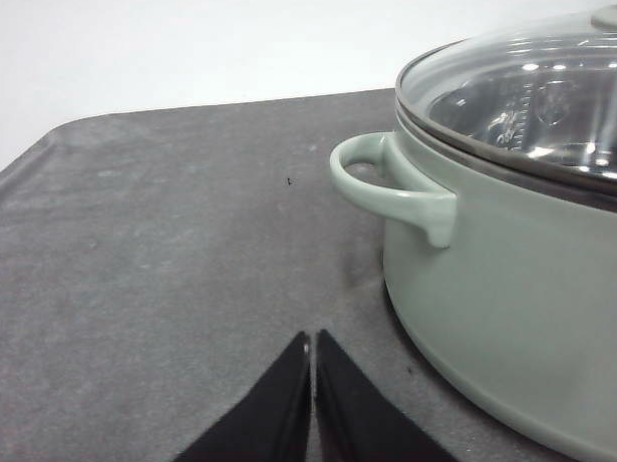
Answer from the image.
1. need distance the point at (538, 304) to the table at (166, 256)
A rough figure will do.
299 millimetres.
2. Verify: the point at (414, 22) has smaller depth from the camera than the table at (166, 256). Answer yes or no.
No.
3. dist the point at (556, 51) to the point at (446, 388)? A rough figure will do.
228 millimetres.
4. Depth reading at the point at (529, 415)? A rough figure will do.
192 millimetres.
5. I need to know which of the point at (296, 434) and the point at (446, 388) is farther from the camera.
The point at (446, 388).
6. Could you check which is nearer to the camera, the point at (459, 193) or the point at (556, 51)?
The point at (459, 193).
